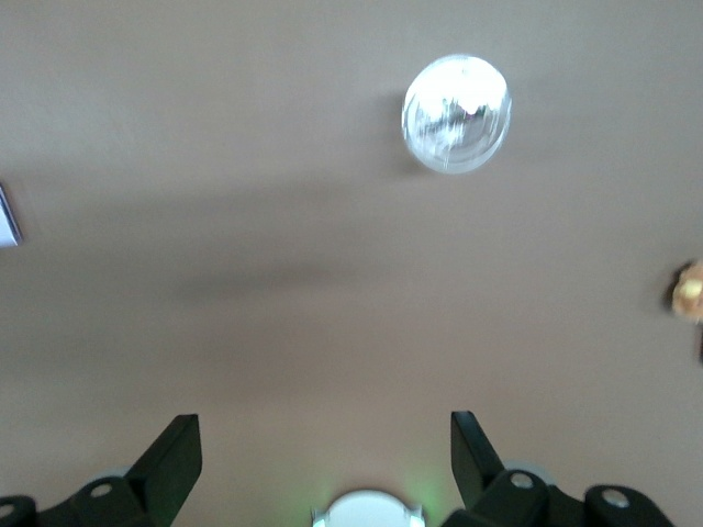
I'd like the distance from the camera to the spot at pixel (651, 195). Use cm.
53.5 cm
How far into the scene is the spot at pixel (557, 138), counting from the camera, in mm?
516 mm
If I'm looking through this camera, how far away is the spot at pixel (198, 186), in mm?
548 mm
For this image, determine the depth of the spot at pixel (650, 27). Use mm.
475 mm
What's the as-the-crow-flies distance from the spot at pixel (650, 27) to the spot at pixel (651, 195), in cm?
19.4 cm
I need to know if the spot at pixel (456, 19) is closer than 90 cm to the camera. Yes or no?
Yes
